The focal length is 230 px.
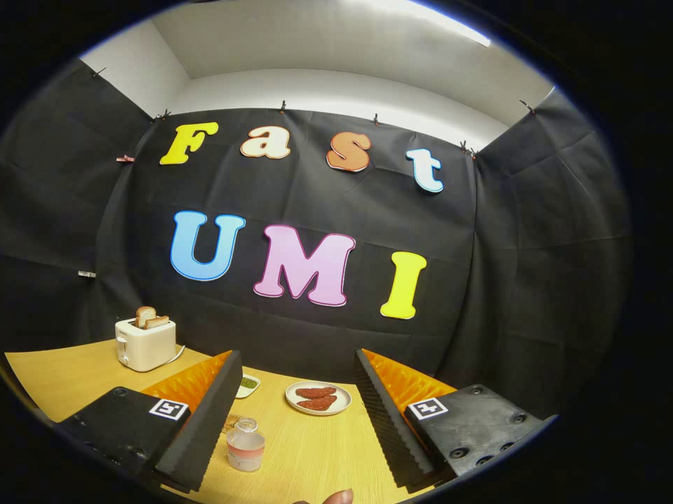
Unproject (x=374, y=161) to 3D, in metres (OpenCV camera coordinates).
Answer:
(0.177, -0.452, 0.929)

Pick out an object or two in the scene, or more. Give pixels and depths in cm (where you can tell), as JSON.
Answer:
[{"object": "wooden table", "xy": [304, 448]}, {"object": "toaster", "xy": [145, 344], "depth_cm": 42.6}, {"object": "bottle", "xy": [245, 444]}]

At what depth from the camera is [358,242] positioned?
850 mm

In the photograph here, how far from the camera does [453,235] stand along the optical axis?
89.8 centimetres

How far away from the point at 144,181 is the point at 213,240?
613mm

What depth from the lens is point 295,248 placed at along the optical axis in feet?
2.687

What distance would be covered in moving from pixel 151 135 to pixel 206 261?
107.5cm

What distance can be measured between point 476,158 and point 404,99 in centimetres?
60.3

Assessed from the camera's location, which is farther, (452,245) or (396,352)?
(452,245)

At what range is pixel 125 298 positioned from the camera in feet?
2.349

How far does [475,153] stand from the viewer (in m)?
1.019

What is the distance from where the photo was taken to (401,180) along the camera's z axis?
92.2 centimetres

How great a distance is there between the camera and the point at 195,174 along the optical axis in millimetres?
844

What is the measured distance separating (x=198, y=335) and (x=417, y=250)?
940mm

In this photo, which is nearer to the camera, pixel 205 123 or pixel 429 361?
pixel 429 361

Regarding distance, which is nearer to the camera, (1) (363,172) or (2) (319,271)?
(2) (319,271)

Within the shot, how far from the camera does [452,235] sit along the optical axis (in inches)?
35.34

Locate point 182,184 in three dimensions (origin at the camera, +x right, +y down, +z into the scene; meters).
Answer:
(-0.683, -0.365, 0.830)
